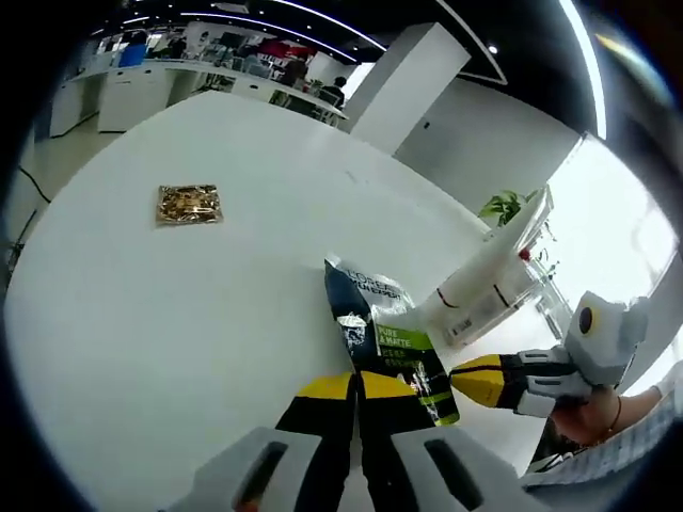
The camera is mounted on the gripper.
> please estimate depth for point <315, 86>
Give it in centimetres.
243.5
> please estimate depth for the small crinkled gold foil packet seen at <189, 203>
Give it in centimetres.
16.1
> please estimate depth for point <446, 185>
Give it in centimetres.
260.1
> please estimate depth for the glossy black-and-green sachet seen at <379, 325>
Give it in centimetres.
15.3
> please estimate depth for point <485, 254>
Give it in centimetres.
18.4
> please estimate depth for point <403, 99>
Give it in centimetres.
204.6
